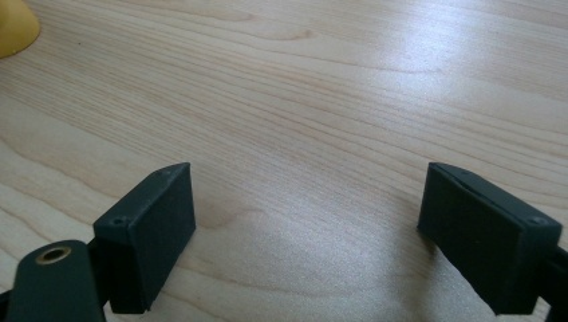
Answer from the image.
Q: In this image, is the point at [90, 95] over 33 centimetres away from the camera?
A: nope
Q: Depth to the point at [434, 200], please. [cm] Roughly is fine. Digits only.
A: 8
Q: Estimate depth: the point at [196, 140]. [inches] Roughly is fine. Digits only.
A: 5
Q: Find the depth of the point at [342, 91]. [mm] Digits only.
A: 132
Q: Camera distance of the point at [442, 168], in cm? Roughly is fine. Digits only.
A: 8
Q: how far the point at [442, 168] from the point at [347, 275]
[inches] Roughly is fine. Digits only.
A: 2
